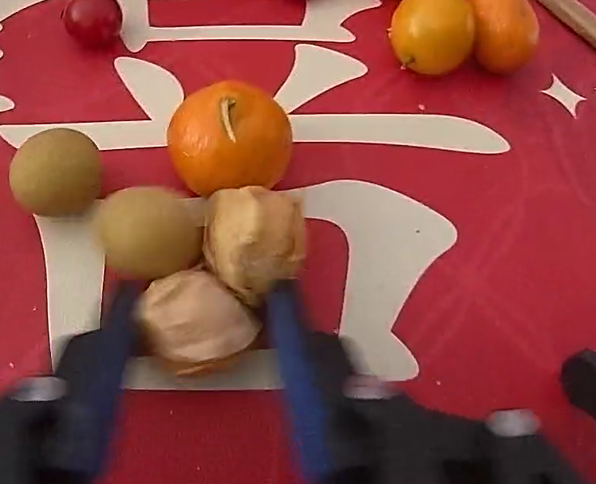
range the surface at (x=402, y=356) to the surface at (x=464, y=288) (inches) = 1.2
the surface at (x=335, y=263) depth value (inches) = 5.6
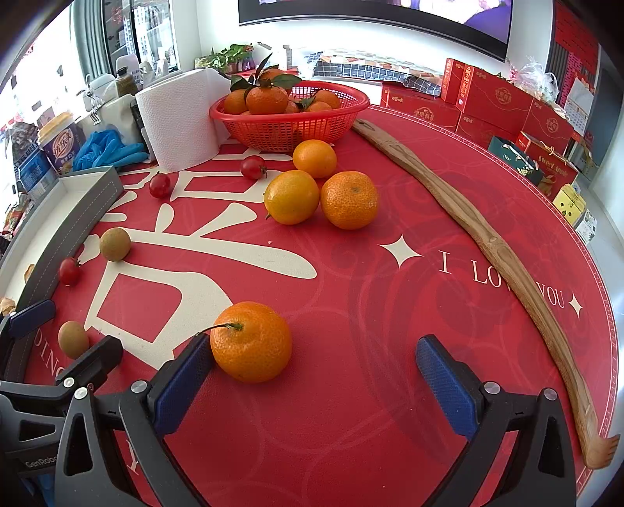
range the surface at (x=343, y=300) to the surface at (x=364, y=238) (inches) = 1.9
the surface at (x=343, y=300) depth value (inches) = 5.1
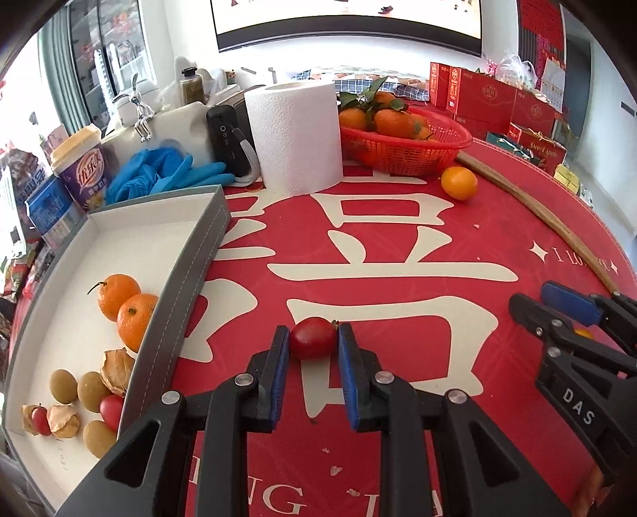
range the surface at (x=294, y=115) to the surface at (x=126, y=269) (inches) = 7.6
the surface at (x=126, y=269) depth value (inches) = 6.9
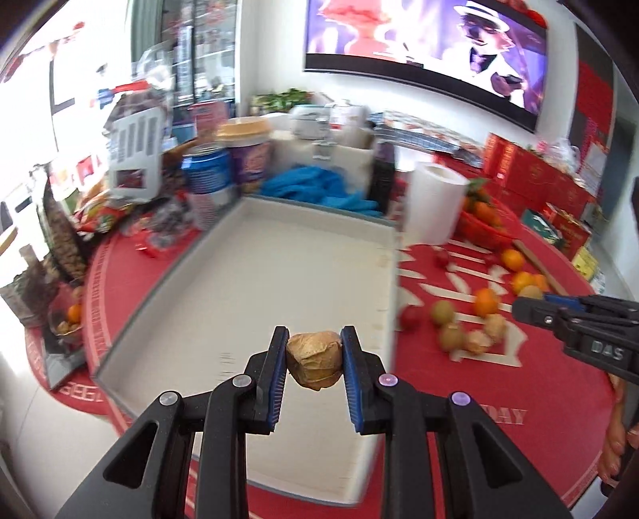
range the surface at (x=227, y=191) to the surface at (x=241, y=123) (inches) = 3.6
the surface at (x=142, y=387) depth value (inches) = 6.0
